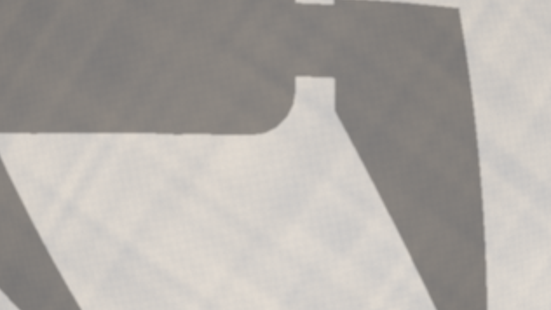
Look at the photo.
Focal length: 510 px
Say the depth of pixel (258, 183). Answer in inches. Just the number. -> 4.6
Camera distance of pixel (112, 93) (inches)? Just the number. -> 4.6
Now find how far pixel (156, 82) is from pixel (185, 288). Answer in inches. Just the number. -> 1.9
